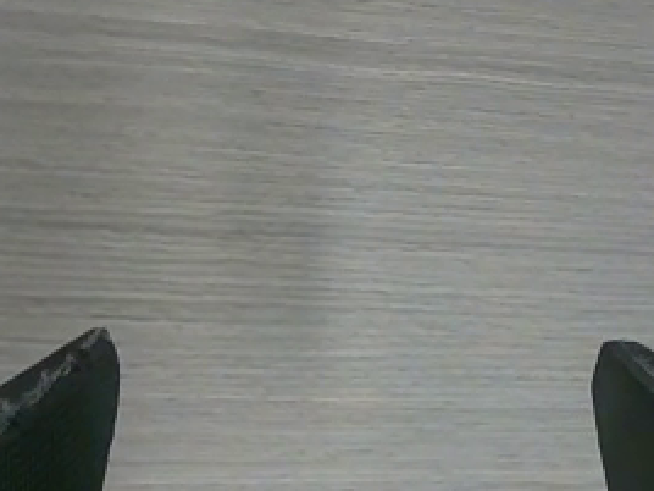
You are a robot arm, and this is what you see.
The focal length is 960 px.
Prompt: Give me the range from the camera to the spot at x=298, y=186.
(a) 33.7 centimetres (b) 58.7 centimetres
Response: a

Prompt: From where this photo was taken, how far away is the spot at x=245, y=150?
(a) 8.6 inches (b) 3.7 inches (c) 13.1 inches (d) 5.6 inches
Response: c

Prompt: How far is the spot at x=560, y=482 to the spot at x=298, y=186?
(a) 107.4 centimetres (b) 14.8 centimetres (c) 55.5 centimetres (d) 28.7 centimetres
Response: b

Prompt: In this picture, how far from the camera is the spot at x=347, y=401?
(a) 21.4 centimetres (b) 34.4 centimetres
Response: b

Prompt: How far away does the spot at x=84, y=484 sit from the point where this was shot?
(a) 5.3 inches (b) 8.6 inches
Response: a

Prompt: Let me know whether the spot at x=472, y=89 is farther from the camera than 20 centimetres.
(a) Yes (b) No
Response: a

